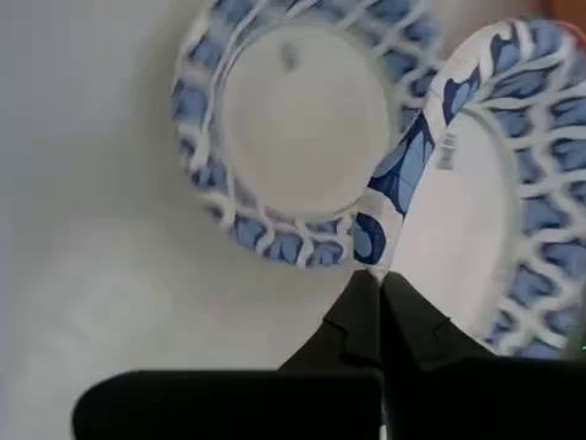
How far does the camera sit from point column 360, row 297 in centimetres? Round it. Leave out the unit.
8
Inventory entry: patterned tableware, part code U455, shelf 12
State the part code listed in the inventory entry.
U455
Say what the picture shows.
A dark gripper is at the rim of a blue-and-white patterned dish, with another similar round dish on a pale surface beside it.
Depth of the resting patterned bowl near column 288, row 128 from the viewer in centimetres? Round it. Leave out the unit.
26
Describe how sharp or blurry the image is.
Mostly blurry and soft
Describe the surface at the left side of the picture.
A plain, pale grey surface
